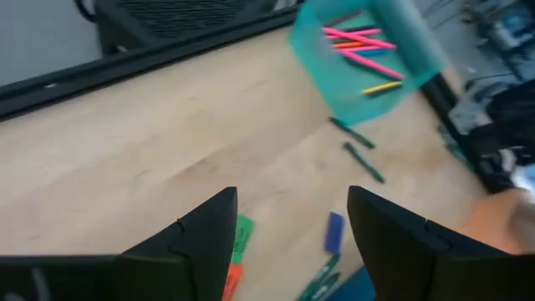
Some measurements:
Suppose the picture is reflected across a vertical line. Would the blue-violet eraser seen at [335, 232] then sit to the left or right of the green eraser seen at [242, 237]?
left

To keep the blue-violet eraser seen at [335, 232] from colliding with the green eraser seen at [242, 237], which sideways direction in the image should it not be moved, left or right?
left

